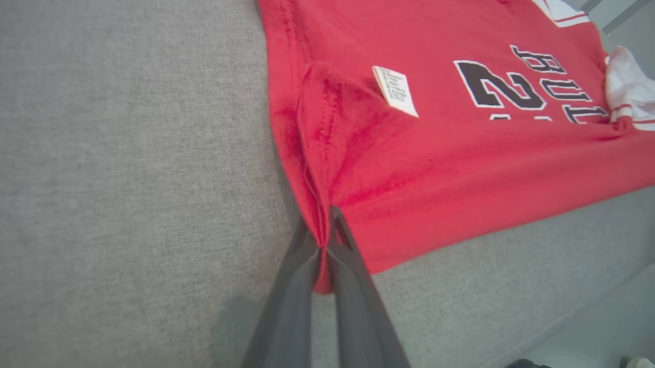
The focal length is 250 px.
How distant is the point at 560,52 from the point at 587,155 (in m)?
0.141

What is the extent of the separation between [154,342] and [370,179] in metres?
0.112

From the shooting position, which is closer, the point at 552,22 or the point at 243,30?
the point at 243,30

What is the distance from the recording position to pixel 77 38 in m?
0.114

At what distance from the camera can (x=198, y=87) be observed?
122 millimetres

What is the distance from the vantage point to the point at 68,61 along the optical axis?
109mm

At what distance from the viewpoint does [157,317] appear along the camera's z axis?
93mm

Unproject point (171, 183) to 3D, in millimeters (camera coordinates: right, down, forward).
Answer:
(-67, -5, 106)

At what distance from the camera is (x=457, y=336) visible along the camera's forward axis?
0.128 m

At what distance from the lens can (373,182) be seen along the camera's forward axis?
0.127 m

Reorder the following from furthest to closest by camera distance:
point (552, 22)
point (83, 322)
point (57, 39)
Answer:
point (552, 22) → point (57, 39) → point (83, 322)

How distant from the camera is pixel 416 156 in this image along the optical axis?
13.7cm

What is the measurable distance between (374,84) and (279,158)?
73 millimetres

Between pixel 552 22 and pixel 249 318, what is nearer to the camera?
pixel 249 318

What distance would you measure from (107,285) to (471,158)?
19.0cm

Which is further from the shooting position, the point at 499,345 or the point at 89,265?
the point at 499,345

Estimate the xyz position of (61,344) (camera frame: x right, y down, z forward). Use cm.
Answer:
(-9.4, 5.2, 8.1)

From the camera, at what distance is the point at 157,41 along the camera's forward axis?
12.5cm

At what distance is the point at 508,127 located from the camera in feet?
0.552

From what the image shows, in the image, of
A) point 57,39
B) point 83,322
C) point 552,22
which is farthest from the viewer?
point 552,22

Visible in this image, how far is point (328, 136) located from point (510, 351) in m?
0.152

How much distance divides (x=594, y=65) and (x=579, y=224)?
0.701ft

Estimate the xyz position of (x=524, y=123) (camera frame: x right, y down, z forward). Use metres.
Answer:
(0.140, -0.051, 0.176)
